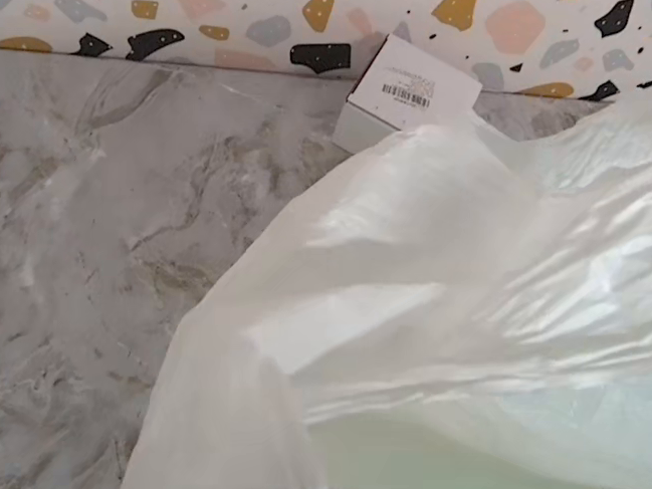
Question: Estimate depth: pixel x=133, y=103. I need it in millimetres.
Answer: 536 millimetres

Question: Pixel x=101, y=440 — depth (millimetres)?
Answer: 419 millimetres

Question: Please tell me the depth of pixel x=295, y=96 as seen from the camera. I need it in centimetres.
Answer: 57.7 centimetres

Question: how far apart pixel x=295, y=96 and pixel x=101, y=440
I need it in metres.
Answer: 0.298 metres

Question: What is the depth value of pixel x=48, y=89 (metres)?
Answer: 0.524 metres

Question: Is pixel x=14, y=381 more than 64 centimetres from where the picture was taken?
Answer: no

